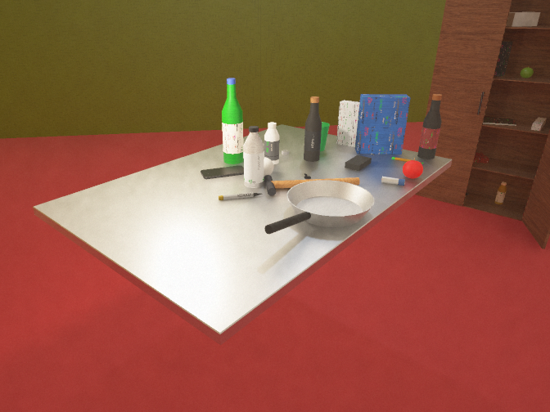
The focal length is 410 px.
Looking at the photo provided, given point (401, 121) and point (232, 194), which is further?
point (401, 121)

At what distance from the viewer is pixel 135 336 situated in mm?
1750

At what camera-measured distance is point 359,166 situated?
1460 mm

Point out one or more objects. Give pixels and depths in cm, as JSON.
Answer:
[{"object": "phone", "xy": [223, 172], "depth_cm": 142.6}, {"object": "box", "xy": [358, 163], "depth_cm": 148.0}, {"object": "bottle", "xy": [313, 132], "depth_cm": 150.3}, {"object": "marker", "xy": [237, 196], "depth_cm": 124.2}]

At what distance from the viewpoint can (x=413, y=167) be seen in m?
1.375

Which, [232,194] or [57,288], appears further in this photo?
[57,288]

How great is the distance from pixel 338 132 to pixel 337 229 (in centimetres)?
74.2

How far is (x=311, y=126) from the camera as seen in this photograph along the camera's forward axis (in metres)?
1.494

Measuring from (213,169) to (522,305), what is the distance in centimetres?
160.1

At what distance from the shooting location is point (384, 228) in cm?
266.6

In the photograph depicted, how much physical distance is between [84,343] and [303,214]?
48.43 inches

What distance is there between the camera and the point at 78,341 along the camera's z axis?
1712mm

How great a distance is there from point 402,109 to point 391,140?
11.8 centimetres

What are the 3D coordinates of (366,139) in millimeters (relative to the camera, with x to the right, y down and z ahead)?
(348, -256, 1611)

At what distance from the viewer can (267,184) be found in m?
1.297

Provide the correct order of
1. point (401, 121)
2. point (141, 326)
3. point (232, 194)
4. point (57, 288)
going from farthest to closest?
point (57, 288) → point (141, 326) → point (401, 121) → point (232, 194)

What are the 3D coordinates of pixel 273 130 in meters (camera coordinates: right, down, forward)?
(-0.005, -0.271, 1.476)

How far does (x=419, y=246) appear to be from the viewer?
2478 millimetres
